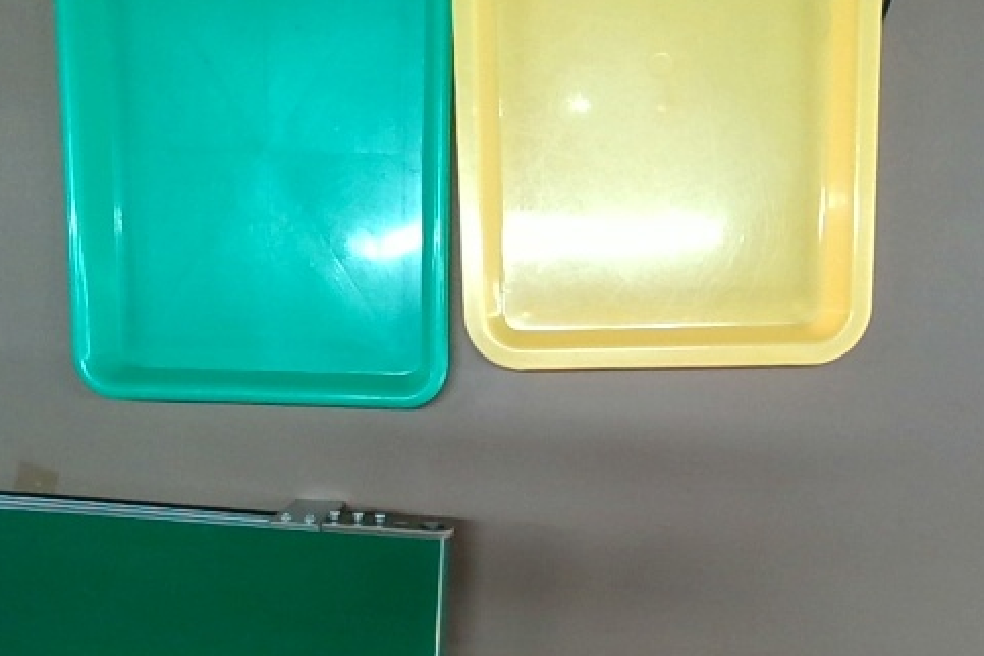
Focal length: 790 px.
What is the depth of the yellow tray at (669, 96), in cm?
50.3
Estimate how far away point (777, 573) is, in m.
0.560
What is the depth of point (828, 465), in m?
0.548
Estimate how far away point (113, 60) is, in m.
0.521
